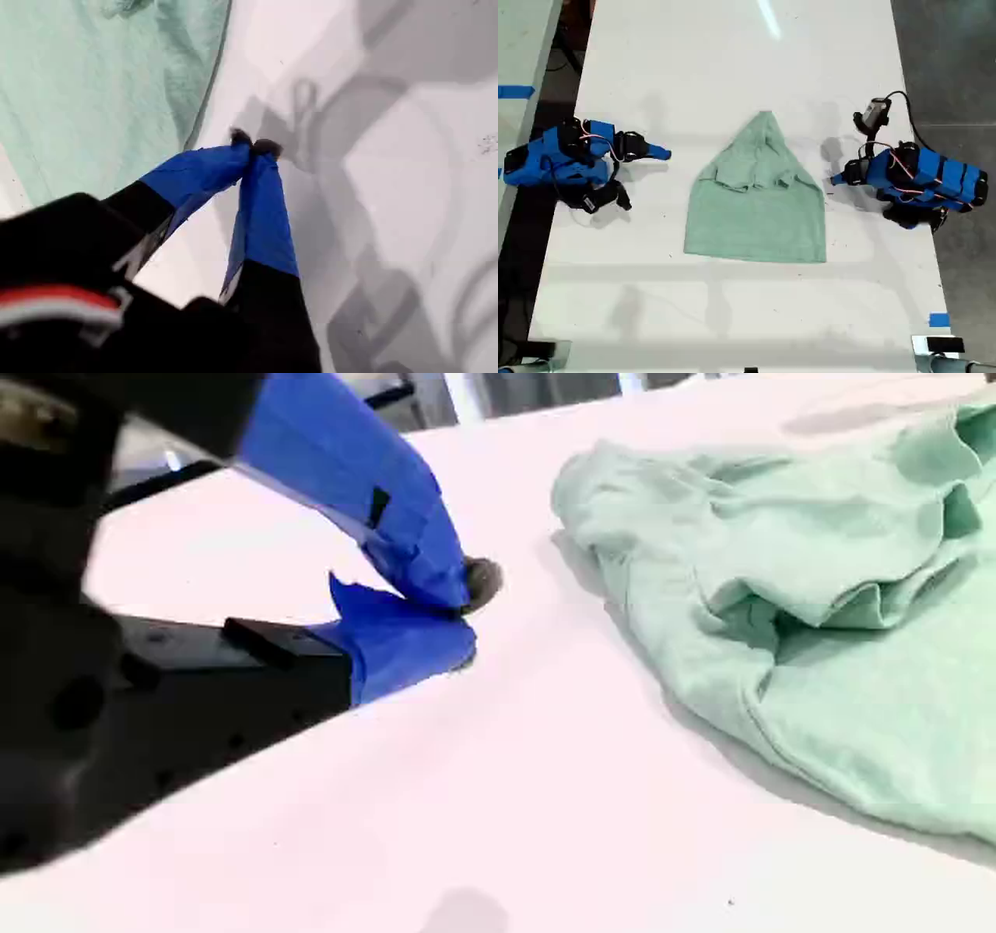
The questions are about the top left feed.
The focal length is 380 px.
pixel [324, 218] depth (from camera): 0.162 m.
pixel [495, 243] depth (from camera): 0.127 m.
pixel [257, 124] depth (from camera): 0.169 m.
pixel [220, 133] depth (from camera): 0.181 m.
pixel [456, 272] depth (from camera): 0.136 m.
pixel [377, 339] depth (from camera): 0.160 m.
